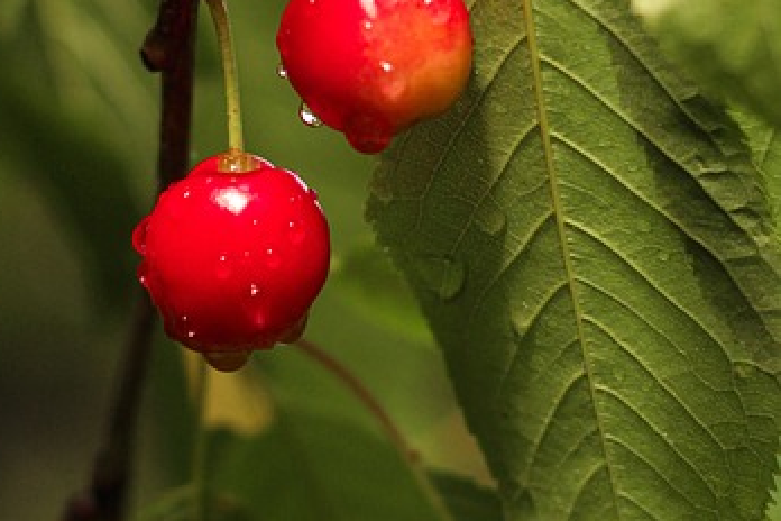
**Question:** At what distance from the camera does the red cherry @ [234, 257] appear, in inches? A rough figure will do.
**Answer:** 9 in

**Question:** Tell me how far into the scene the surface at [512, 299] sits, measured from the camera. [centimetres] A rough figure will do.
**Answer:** 25 cm

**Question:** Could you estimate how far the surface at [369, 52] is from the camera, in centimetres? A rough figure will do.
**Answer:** 23 cm

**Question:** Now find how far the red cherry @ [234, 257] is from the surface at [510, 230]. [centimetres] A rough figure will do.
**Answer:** 3 cm

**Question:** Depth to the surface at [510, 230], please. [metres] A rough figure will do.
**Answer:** 0.25 m

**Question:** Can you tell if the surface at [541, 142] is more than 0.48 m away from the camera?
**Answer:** No

